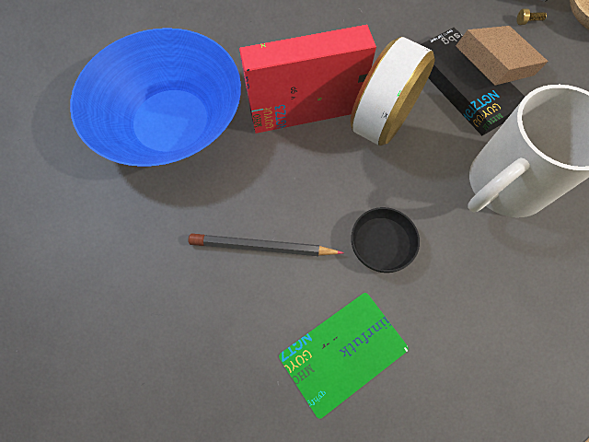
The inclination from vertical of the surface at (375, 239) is 90°.
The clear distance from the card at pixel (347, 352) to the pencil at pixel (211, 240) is 3.6 cm.
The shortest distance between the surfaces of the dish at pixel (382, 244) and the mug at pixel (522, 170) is 4.2 cm.
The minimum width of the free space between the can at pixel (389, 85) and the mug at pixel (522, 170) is 7.2 cm.
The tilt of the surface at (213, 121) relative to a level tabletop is 47°.
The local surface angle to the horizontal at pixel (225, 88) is 48°.
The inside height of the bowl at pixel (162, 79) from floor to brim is 4.0 cm.
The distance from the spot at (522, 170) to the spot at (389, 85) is 11.2 cm.
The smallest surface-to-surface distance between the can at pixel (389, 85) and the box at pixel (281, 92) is 0.5 cm.
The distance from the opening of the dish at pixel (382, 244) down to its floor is 1.2 cm.
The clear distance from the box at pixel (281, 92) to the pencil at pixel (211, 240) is 10.6 cm.
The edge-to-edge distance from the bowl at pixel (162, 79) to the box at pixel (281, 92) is 0.4 cm.
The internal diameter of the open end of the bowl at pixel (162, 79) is 14.3 cm.
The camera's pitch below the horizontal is 69°.
